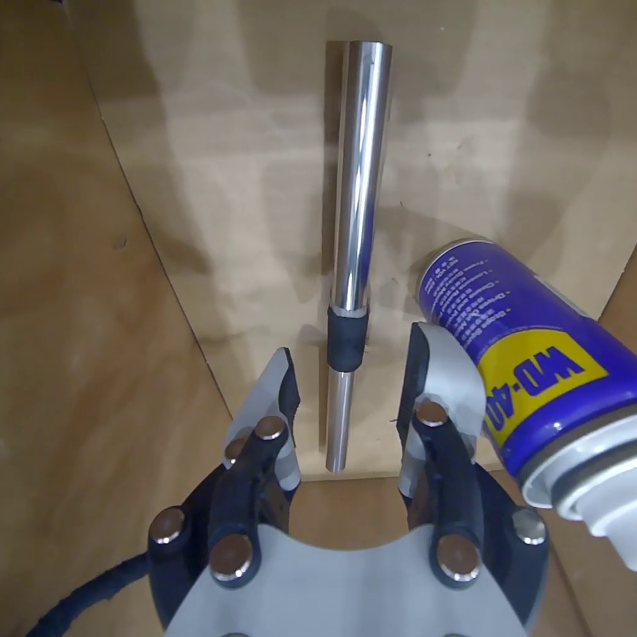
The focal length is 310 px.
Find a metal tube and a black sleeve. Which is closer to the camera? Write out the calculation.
Metal tube: pixel (363, 190), depth ≈ 10.5 cm
Black sleeve: pixel (347, 332), depth ≈ 13.8 cm
Depths: 10.5 < 13.8
Answer: metal tube
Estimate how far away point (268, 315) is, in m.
0.160
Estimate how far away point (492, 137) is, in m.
0.109
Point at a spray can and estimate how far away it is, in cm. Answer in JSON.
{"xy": [534, 369], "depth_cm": 8.3}
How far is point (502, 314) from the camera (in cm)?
9.8
